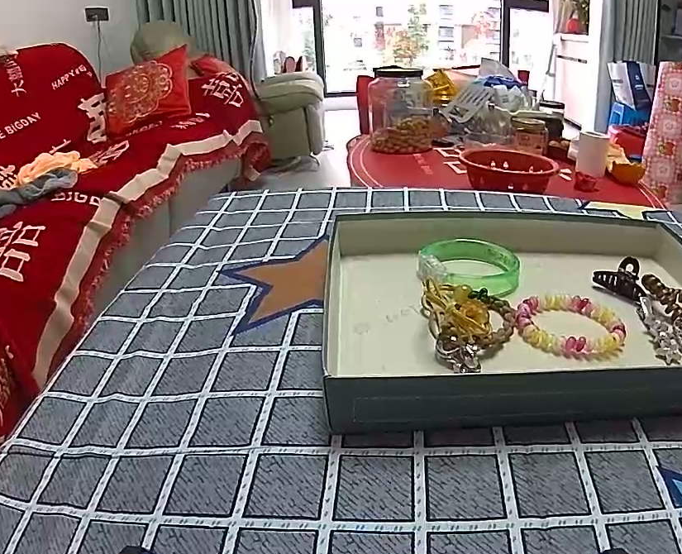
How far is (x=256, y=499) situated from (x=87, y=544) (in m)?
0.084

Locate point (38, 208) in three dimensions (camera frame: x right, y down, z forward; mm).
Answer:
(-699, -199, 1044)

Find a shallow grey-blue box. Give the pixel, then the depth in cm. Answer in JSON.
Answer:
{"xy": [549, 402], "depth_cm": 22.5}

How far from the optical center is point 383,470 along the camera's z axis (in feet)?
0.707

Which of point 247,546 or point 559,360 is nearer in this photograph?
point 247,546

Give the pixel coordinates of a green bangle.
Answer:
[468, 265]

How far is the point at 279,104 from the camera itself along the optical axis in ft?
8.037

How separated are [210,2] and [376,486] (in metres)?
3.545

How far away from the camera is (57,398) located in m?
0.281

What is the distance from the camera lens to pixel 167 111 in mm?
2012

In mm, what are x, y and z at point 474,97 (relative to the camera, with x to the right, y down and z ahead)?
(356, -518, 1339)

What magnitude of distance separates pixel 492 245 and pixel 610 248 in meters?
0.119

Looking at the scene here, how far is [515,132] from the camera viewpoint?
1.186 metres

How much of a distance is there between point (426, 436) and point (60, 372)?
24.2 centimetres

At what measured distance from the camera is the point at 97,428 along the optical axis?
0.842ft

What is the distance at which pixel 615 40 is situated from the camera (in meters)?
2.846

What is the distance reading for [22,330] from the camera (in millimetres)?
796

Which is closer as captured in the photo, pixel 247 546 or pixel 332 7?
pixel 247 546

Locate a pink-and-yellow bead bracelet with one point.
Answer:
(570,325)

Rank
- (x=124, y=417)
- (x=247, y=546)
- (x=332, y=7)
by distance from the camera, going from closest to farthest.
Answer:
(x=247, y=546) → (x=124, y=417) → (x=332, y=7)
